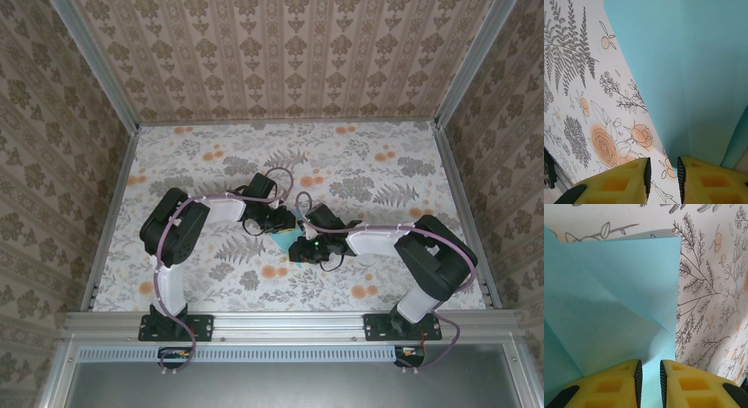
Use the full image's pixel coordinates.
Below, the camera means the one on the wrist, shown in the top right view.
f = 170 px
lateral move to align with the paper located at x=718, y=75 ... right: 2.1 cm
